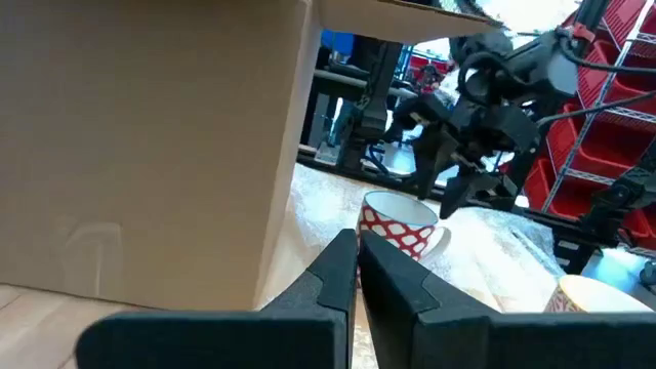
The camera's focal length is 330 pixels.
measured depth of the spot at (612, 192): 29.2 in
the spot at (64, 312) observed depth: 9.8 in
the spot at (186, 129) observed depth: 8.6 in
range the spot at (186, 129) to the spot at (326, 226): 12.2 in
the spot at (326, 226) compared to the spot at (213, 16), nearer: The spot at (213, 16)
nearer item, the spot at (577, 149) vs the spot at (19, 224): The spot at (19, 224)
range the spot at (64, 312) to the spot at (577, 149): 86.7 in
